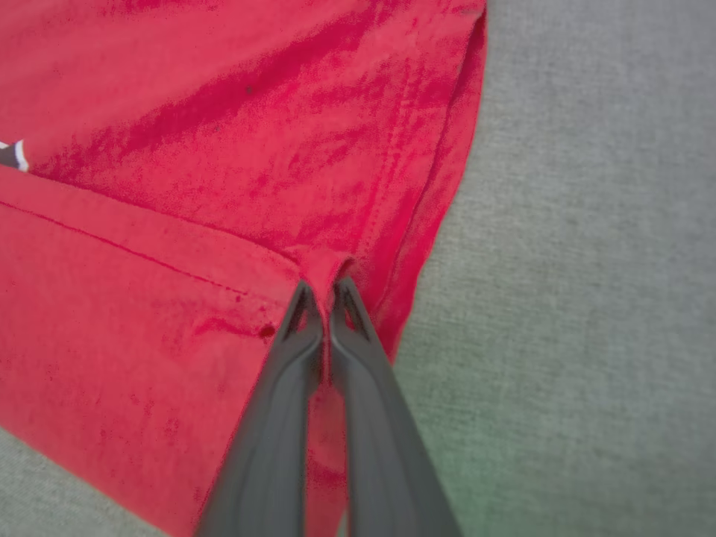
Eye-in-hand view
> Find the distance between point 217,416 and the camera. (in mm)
108
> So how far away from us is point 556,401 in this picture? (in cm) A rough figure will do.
11
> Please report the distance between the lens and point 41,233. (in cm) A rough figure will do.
12
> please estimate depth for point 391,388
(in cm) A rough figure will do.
7
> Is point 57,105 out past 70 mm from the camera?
Yes.
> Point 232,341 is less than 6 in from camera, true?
Yes.
